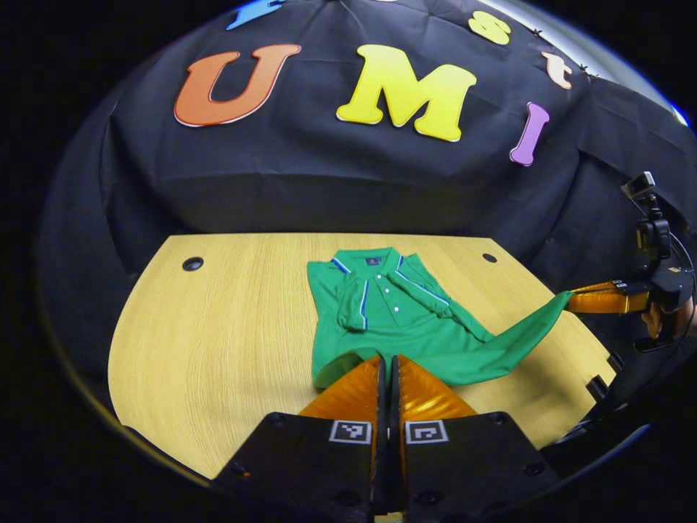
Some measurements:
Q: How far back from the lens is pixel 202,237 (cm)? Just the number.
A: 53.4
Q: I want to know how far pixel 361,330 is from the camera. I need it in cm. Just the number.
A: 33.5
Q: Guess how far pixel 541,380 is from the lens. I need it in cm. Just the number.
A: 23.8
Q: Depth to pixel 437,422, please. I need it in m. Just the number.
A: 0.060
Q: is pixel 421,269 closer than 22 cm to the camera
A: Nope.
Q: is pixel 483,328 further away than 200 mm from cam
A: Yep.
